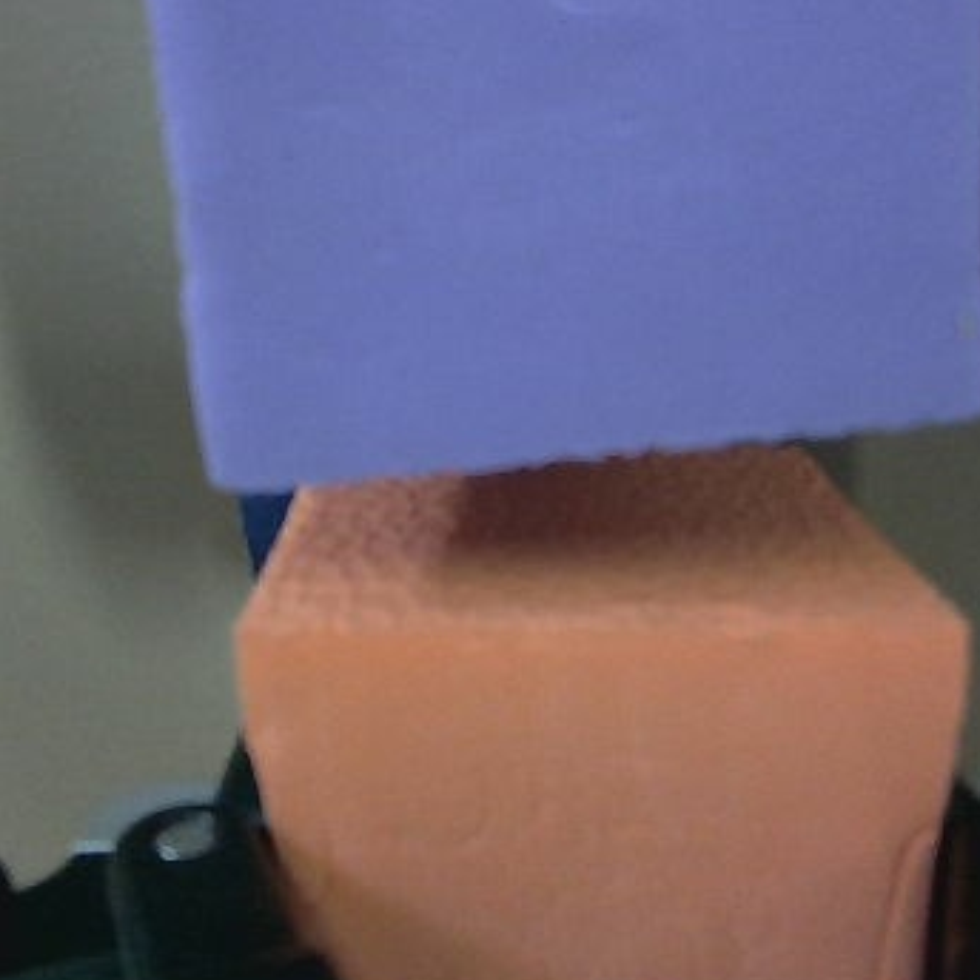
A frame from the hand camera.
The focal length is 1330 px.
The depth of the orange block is 10.7 cm.
